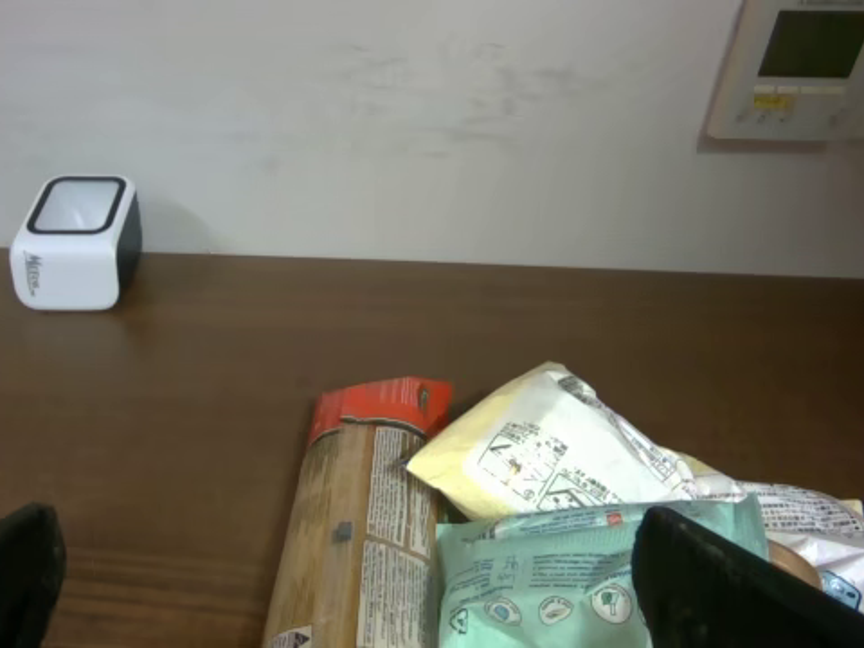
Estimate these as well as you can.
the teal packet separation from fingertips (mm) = 155
